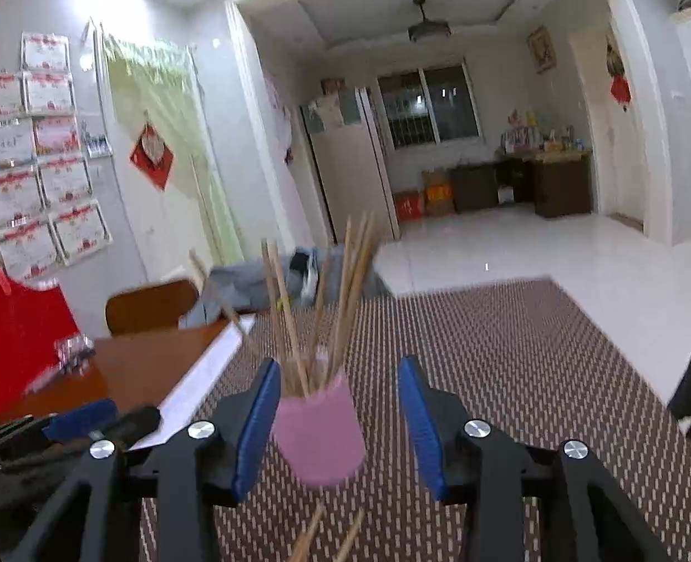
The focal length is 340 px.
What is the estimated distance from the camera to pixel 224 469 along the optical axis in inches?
2.62

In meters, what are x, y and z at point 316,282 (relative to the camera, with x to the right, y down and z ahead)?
(-0.063, 0.003, 0.749)

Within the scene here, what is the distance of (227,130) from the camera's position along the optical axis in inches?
81.24

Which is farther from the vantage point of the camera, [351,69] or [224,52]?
[351,69]

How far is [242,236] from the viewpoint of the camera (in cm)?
231.9

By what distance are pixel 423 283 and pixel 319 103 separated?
220.5 cm

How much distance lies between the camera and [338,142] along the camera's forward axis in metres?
3.392

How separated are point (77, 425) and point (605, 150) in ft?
13.209

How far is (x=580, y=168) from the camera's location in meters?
2.840

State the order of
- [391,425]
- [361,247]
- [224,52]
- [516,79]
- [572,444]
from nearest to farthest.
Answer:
[572,444] < [361,247] < [391,425] < [224,52] < [516,79]

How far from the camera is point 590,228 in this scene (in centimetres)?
257.9

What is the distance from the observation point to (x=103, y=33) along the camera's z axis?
1.014m

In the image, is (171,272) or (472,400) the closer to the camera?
(472,400)

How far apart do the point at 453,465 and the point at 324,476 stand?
255 millimetres

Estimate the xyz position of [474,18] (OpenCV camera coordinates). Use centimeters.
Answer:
(165.7, -331.4, 316.6)

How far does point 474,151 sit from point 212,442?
4.951m

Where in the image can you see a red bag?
[14,340]

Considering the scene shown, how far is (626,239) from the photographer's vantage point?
214.2 centimetres
